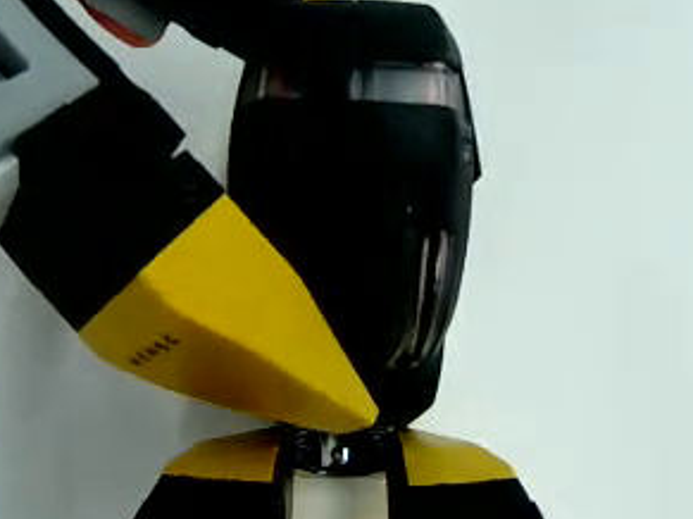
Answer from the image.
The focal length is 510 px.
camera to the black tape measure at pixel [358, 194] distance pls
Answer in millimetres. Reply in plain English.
Close to 82 millimeters.

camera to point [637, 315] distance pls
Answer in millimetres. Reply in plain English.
Close to 148 millimeters.

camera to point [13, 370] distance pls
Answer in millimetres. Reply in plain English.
Close to 136 millimeters.

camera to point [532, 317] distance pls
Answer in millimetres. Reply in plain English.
Close to 149 millimeters.

